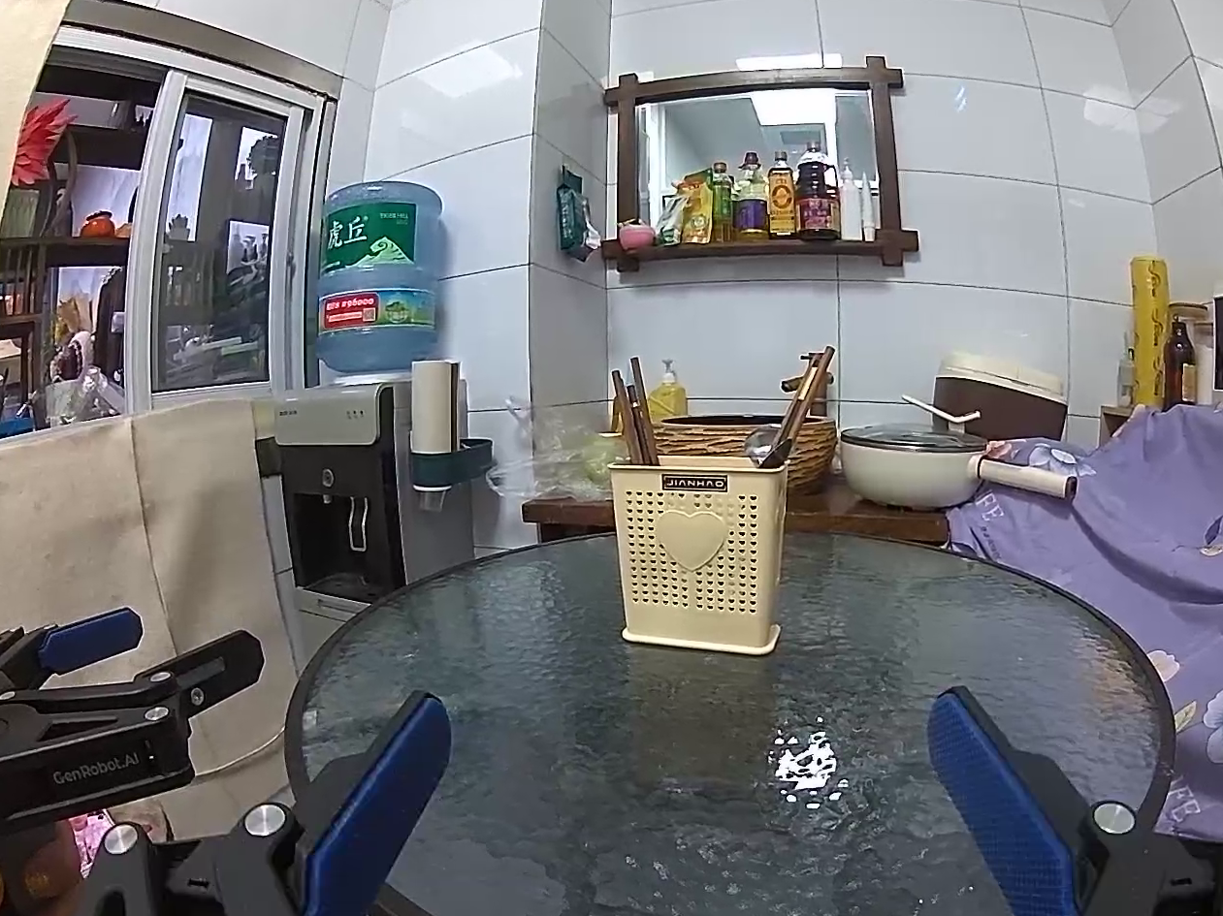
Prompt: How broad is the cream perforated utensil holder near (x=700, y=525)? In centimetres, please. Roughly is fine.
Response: 14 centimetres.

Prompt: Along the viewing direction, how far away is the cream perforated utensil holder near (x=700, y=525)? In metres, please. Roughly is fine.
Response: 0.47 metres.

